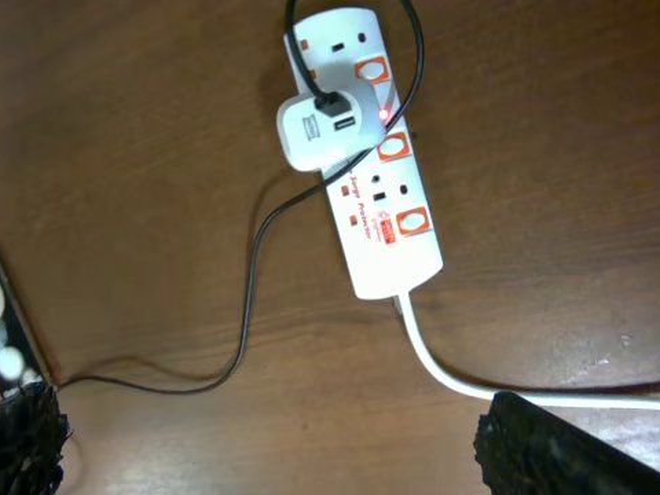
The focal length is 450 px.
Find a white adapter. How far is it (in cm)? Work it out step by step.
Pixel: (327, 131)
Edge pixels: (282, 143), (376, 100)
Size in the image = sqrt((376 - 282)^2 + (143 - 100)^2) = 103 px
True size ≈ 6.6 cm
Depth = focal length * true size / size in the image = 450 * 6.6 / 103 = 28.8 cm
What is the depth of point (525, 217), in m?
0.313
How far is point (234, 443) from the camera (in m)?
0.405
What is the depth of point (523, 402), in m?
0.084
